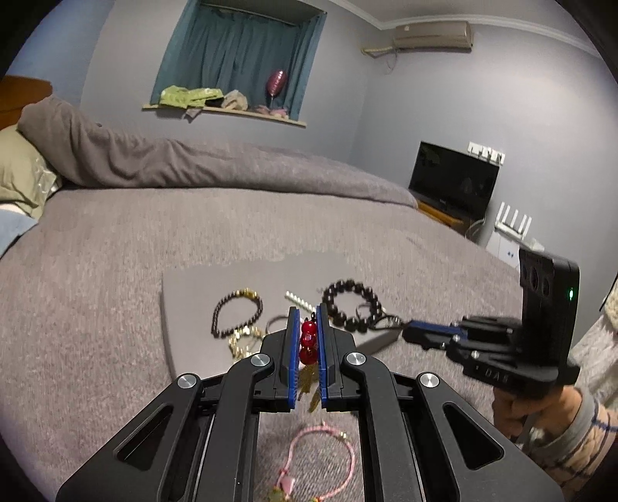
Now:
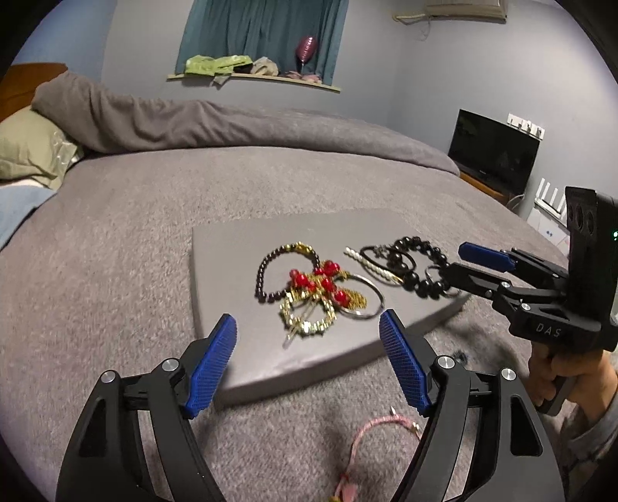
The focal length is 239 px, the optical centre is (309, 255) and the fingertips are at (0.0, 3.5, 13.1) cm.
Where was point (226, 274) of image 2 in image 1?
[189, 314]
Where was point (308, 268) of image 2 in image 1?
[253, 311]
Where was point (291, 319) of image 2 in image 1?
[237, 351]
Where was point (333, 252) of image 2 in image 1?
[276, 296]
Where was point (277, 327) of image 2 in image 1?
[227, 356]
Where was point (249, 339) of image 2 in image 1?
[205, 366]
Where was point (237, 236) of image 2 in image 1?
[198, 283]
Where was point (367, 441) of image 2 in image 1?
[302, 445]
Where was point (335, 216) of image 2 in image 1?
[282, 262]
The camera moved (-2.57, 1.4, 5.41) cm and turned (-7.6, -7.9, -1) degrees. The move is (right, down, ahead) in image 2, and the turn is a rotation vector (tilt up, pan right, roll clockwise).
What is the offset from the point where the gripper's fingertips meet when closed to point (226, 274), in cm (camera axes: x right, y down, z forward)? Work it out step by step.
Same point in image 1: (189, 314)
Lens distortion: too large to triangulate
Depth ≈ 18.8 cm
Right of the camera ≈ -6.8 cm
Down from the camera ≈ 1.5 cm
From the fingertips = (right, down, depth) − fingertips = (-6.8, 1.5, 18.8) − (0.0, 3.5, 13.1) = (-6.8, -2.0, 5.7) cm
If I closed now, would that point be between the fingertips? no
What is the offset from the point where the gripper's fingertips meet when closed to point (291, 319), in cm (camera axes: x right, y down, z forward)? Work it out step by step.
Same point in image 1: (237, 351)
Lens distortion: too large to triangulate
Depth ≈ 15.9 cm
Right of the camera = (x − centre x) × depth / focal length = (291 − 309) × 15.9 / 239 = -1.2 cm
Down from the camera = (y − centre y) × depth / focal length = (319 − 255) × 15.9 / 239 = 4.3 cm
From the fingertips = (right, down, depth) − fingertips = (-1.2, 4.3, 15.9) − (0.0, 3.5, 13.1) = (-1.2, 0.8, 2.8) cm
If I closed now, would that point be between the fingertips? no
